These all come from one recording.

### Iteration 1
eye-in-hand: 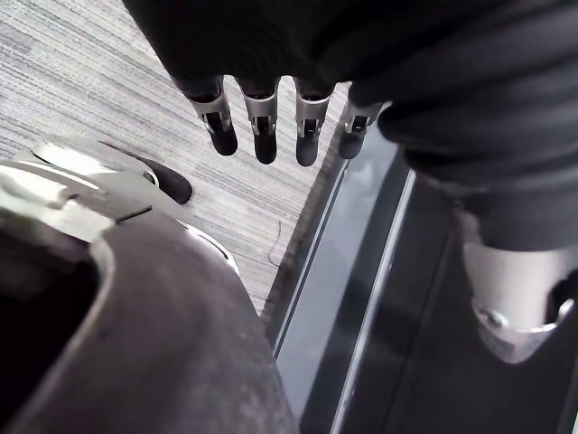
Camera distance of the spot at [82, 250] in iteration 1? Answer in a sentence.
The distance from the camera to the spot at [82, 250] in iteration 1 is 0.084 m.
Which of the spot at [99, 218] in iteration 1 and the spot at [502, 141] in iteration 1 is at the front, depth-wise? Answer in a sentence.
In the comparison between the spot at [99, 218] in iteration 1 and the spot at [502, 141] in iteration 1, the closer to the camera is the spot at [502, 141] in iteration 1.

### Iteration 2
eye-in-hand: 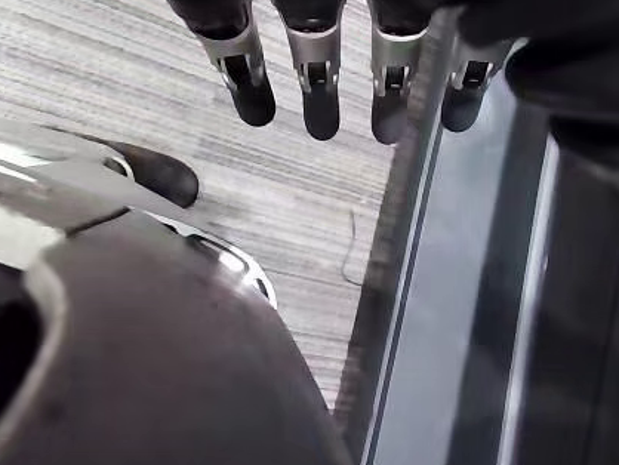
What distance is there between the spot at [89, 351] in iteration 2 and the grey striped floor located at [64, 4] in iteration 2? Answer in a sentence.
The straight-line distance between the spot at [89, 351] in iteration 2 and the grey striped floor located at [64, 4] in iteration 2 is 0.592 m.

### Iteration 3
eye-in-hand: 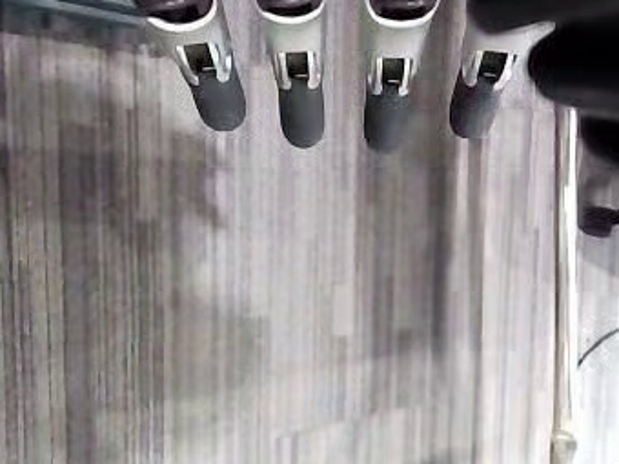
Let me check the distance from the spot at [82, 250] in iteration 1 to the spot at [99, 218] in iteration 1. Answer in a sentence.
Going straight from the spot at [82, 250] in iteration 1 to the spot at [99, 218] in iteration 1 covers 0.025 m.
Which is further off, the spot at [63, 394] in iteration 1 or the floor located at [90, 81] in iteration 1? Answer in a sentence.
In terms of distance to the camera, between the spot at [63, 394] in iteration 1 and the floor located at [90, 81] in iteration 1 the larger belongs to the floor located at [90, 81] in iteration 1.
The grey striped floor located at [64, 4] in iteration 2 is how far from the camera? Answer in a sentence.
The distance from the camera to the grey striped floor located at [64, 4] in iteration 2 is 0.559 m.
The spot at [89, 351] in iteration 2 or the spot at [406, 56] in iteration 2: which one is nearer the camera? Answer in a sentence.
Of the spot at [89, 351] in iteration 2 and the spot at [406, 56] in iteration 2, the shallower in depth is the spot at [89, 351] in iteration 2.
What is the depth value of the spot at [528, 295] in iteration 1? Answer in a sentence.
The depth of the spot at [528, 295] in iteration 1 is 0.078 m.
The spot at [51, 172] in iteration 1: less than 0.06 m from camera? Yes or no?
No
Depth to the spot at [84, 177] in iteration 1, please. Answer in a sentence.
The camera sees the spot at [84, 177] in iteration 1 at a depth of 0.182 m.
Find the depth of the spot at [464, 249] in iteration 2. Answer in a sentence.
The z-distance from the camera to the spot at [464, 249] in iteration 2 is 0.519 m.
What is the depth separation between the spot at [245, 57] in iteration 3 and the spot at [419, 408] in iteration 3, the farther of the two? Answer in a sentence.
Relative to the spot at [245, 57] in iteration 3, the spot at [419, 408] in iteration 3 is further back by 0.136 m.
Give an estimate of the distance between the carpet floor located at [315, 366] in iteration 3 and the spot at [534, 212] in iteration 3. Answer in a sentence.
The direct distance between the carpet floor located at [315, 366] in iteration 3 and the spot at [534, 212] in iteration 3 works out to 0.452 m.
